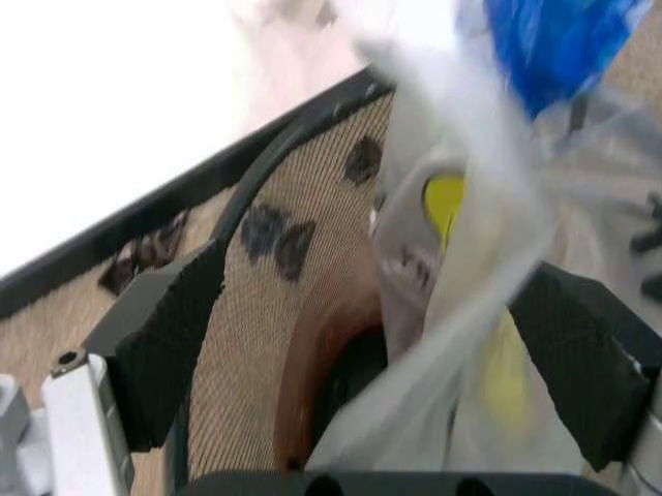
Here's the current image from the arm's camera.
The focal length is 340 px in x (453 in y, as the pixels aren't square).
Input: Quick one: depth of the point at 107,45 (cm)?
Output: Approx. 30.5cm
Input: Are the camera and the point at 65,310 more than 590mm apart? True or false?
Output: False
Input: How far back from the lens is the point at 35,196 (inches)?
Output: Approx. 14.1in
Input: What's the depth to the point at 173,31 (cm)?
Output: Approx. 32.3cm
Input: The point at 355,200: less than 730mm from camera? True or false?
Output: True
